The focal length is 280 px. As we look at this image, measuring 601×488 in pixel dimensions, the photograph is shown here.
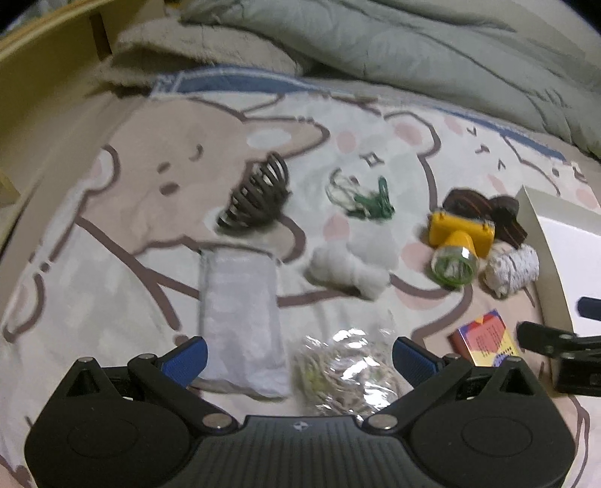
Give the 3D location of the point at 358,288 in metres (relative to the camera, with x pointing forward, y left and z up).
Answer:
(0.244, -0.052, -0.013)

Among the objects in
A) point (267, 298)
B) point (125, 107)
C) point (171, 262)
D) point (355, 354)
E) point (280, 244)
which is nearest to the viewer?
point (355, 354)

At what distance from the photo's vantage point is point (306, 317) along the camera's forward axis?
0.792ft

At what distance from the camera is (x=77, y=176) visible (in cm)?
33.8

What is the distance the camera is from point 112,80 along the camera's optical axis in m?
0.415

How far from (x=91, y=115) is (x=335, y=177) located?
0.547m

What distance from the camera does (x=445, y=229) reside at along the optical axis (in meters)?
0.263

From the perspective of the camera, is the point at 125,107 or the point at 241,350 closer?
the point at 241,350

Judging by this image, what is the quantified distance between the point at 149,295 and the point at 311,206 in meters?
0.198

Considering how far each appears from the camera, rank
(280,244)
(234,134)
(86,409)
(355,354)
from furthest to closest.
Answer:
(234,134) → (280,244) → (355,354) → (86,409)

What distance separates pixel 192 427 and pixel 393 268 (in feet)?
0.728

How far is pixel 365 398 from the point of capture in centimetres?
18.4

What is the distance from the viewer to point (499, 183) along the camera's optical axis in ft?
1.143

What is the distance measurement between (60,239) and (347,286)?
33.2cm

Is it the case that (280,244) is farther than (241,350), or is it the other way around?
(280,244)

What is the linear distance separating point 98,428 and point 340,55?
66.4 cm

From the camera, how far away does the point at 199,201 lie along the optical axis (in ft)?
0.997

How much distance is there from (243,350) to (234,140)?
305mm

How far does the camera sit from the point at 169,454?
0.149 ft

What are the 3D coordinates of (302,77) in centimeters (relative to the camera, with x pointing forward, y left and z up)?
(54.0, -0.6, 46.1)

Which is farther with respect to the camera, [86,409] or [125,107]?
[125,107]

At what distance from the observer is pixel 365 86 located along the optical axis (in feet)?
1.688

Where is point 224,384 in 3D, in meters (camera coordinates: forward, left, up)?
(0.200, 0.058, -0.085)
